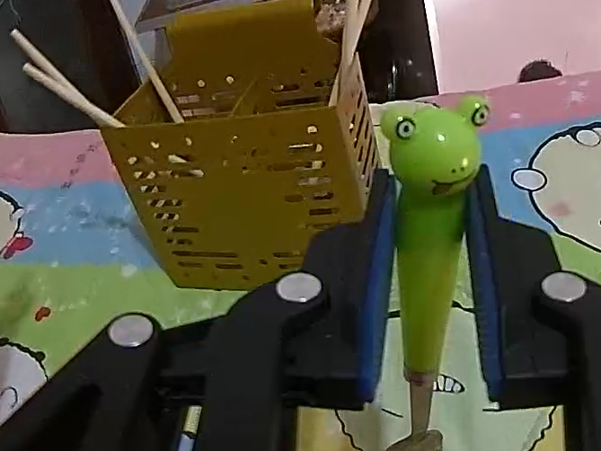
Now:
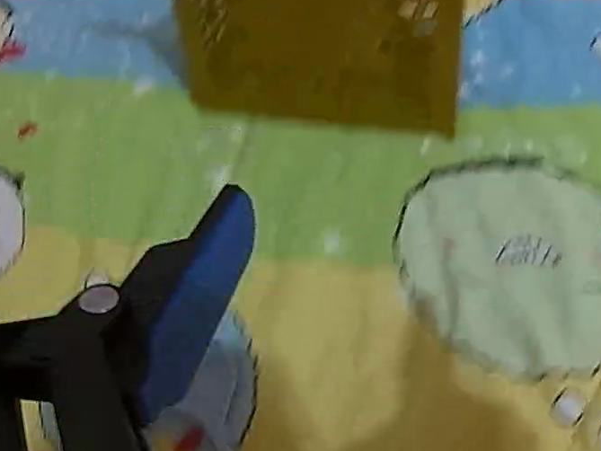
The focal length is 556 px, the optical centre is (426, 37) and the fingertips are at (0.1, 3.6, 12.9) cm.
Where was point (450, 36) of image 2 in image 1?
[353, 213]
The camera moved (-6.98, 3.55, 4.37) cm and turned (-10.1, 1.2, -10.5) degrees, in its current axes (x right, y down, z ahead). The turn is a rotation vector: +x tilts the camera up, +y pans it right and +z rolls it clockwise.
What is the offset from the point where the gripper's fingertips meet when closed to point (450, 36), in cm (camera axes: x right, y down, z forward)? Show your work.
In image 1: (353, 213)
Lens distortion: small
Without the rotation = (353, 213) rotated by (10.1, -1.2, 10.5) degrees = (323, 94)
Disparity in x = 323 - 450 = -127 px
Pixels from centre = 323 - 426 = -103 px
Depth = (focal length * move right - pixels from centre * move ahead) / disparity = (556 * (-6.98) - (-103) * 4.37) / (-127) = (-3880.88 - (-450.11)) / (-127) = -3430.77 / (-127) = 27.0 cm
Right of the camera = (x - centre x) * depth / focal length = (450 - 426) * 27.0 / 556 = 1.2 cm
Down from the camera = (y - centre y) * depth / focal length = (36 - 37) * 27.0 / 556 = 0.0 cm
Offset = (right, down, depth) - fingertips = (1.2, 0.0, 27.0) - (0.1, 3.6, 12.9) = (1.1, -3.6, 14.1) cm
Between the fingers? no
